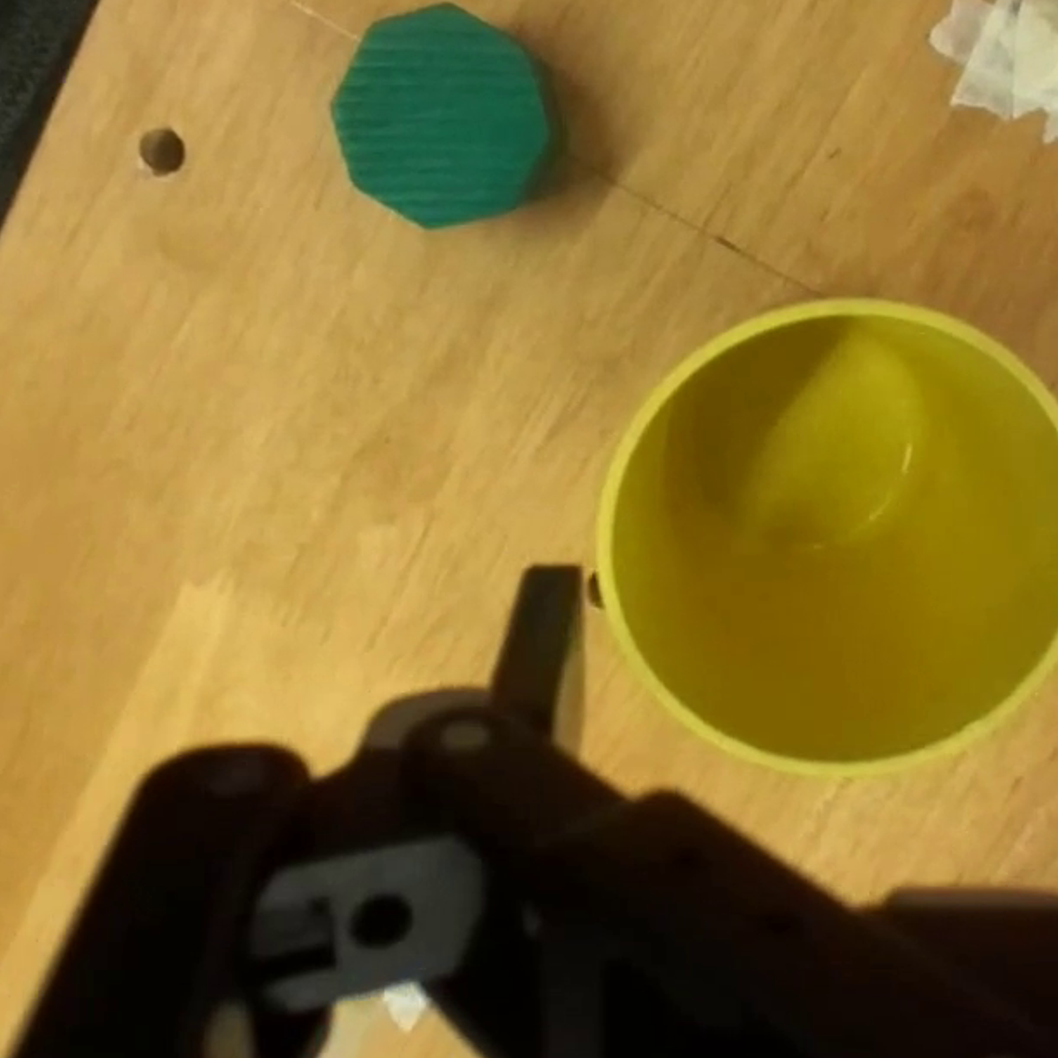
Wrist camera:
Q: Placing cropped thumbnails of the green block at [447, 130] and the yellow cup side by side in their original left-to-right order, which would be at the left end, the yellow cup or the green block at [447, 130]?
1. the green block 2. the yellow cup
A: 1.
Q: Counting pixel columns from the left edge, does the yellow cup come before the middle column?
1. yes 2. no
A: 2.
Q: Sorting by position in the frame with the highest in the image listed first, which of the yellow cup or the green block at [447, 130] comes first?
1. the yellow cup 2. the green block
A: 2.
